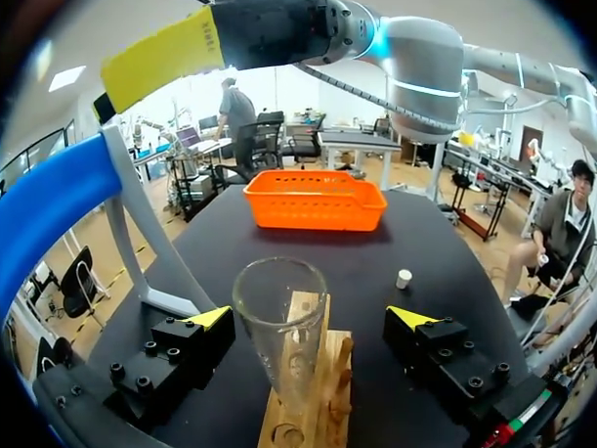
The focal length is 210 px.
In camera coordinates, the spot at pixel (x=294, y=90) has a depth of 4.2 m.
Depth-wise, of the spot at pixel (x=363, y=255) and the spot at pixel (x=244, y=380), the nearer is the spot at pixel (x=244, y=380).
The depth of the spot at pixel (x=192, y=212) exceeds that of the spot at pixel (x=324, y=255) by 1.8 m.
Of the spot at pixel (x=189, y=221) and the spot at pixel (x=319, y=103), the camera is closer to the spot at pixel (x=189, y=221).
